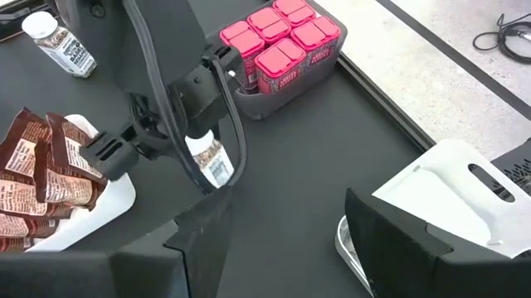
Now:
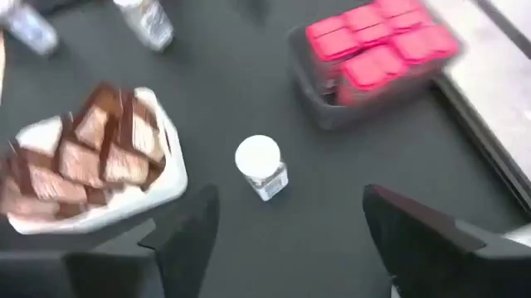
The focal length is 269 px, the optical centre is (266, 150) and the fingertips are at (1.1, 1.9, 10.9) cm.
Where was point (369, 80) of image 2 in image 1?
[278, 68]
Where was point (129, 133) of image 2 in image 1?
[62, 152]
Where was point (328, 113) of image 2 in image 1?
[252, 104]
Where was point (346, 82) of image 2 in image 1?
[261, 73]
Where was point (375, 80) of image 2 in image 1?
[283, 67]
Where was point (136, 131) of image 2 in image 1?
[70, 149]
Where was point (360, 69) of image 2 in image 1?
[269, 60]
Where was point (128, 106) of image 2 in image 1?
[57, 127]
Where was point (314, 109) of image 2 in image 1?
[240, 103]
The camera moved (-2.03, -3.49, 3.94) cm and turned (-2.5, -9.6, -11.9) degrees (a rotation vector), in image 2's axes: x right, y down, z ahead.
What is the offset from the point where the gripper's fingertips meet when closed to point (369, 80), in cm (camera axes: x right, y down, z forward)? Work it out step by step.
Same point in image 1: (278, 68)
Lens distortion: small
Without the rotation = (278, 68) rotated by (2.5, 9.6, 11.9) degrees = (343, 62)
Shift in x = 343 - 369 = -26 px
Pixels from centre = 343 - 266 = 77 px
Depth = (focal length * move right - pixels from centre * move ahead) / shift = (269 * (-2.03) - 77 * 3.94) / (-26) = (-546.07 - 303.38) / (-26) = -849.45 / (-26) = 32.7 cm
Right of the camera = (x - centre x) * depth / focal length = (369 - 266) * 32.7 / 269 = 12.5 cm
Down from the camera = (y - centre y) * depth / focal length = (80 - 150) * 32.7 / 269 = -8.5 cm
From the fingertips = (right, down, depth) - fingertips = (12.5, -8.5, 32.7) - (1.1, 1.9, 10.9) = (11.4, -10.4, 21.8) cm
Between the fingers? no
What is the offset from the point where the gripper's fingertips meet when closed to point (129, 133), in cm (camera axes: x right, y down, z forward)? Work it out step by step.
Same point in image 1: (62, 152)
Lens distortion: small
Without the rotation = (62, 152) rotated by (2.5, 9.6, 11.9) degrees = (129, 107)
Shift in y = 107 - 133 = -26 px
Pixels from centre = 107 - 150 = -43 px
Depth = (focal length * move down - pixels from centre * move ahead) / shift = (269 * (-3.49) - (-43) * 3.94) / (-26) = (-938.81 - (-169.42)) / (-26) = -769.39 / (-26) = 29.6 cm
Right of the camera ≈ -15.3 cm
Down from the camera ≈ -1.9 cm
From the fingertips = (right, down, depth) - fingertips = (-15.3, -1.9, 29.6) - (1.1, 1.9, 10.9) = (-16.4, -3.8, 18.7) cm
Between the fingers? no
